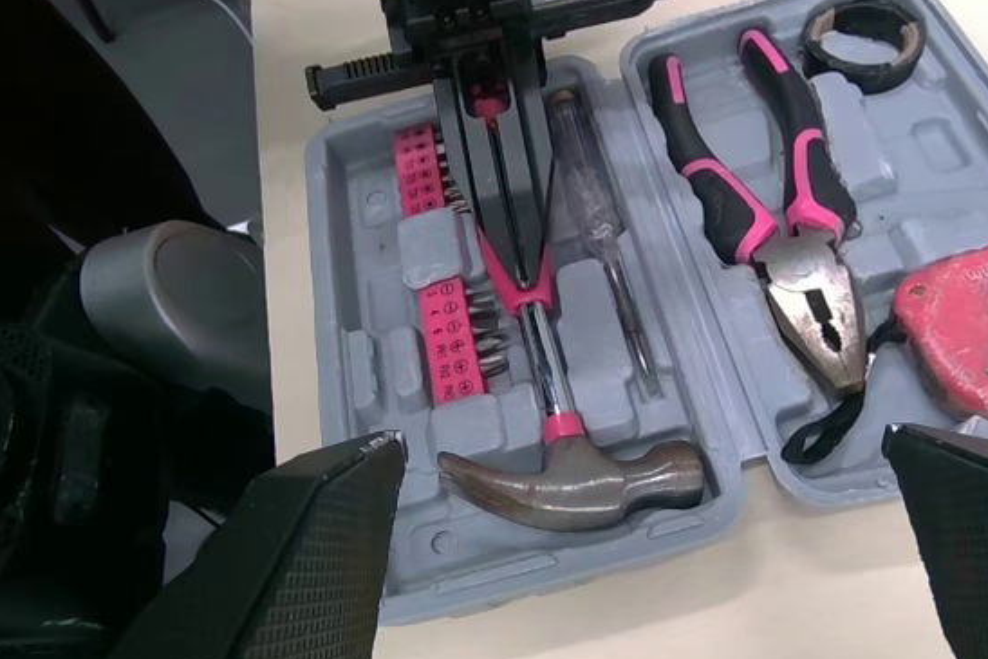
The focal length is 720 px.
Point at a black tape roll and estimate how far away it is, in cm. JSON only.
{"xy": [873, 18], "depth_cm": 27.3}
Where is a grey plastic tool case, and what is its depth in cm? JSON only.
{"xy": [958, 163], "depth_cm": 24.0}
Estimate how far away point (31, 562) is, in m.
0.274
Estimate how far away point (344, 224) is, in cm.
26.8
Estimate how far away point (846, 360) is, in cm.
21.0
